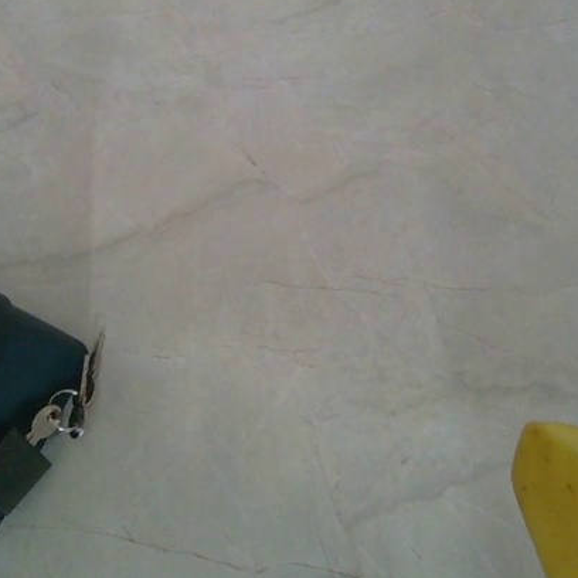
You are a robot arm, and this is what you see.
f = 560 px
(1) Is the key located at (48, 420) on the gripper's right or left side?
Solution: left
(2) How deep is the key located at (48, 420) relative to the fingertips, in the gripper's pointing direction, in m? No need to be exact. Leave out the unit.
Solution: 0.13
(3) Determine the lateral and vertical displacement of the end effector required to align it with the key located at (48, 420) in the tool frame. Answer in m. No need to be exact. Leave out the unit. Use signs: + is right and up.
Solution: (-0.09, -0.12)
